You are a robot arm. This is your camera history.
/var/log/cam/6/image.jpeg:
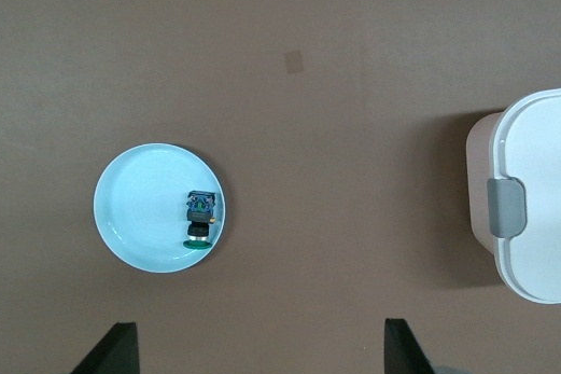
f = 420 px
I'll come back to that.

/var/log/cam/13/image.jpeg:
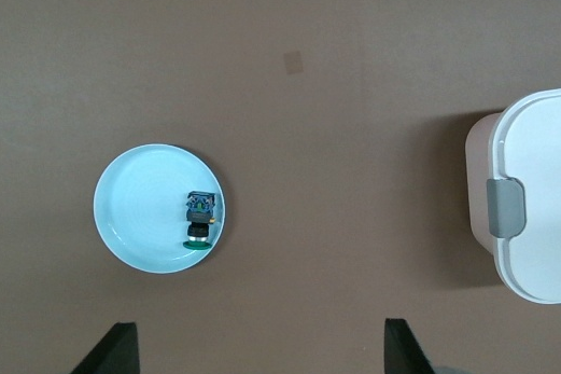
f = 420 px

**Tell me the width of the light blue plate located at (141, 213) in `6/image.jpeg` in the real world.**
186 mm

